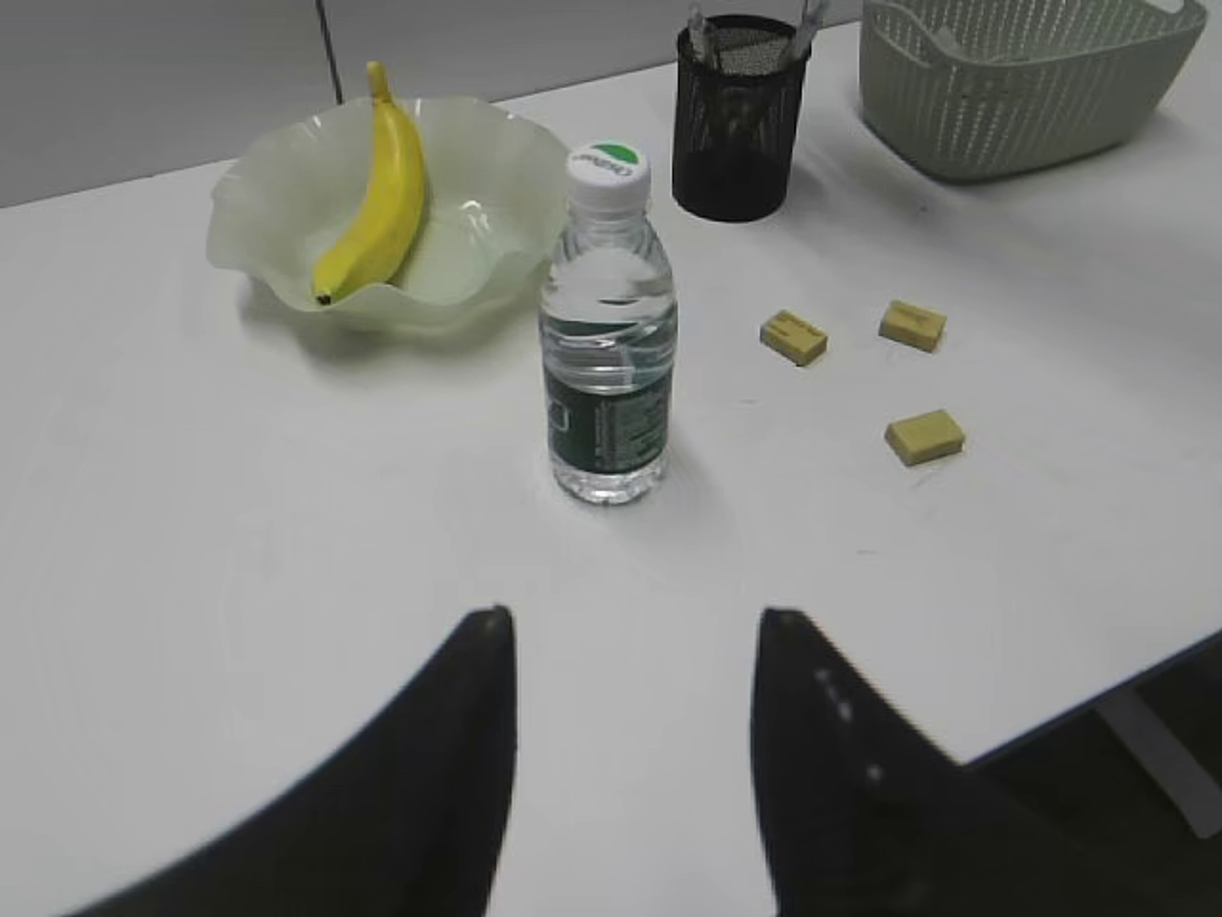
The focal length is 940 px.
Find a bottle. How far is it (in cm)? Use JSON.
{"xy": [608, 344], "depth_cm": 37.6}
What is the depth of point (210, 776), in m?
0.36
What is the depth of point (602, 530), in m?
0.44
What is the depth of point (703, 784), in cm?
35.9
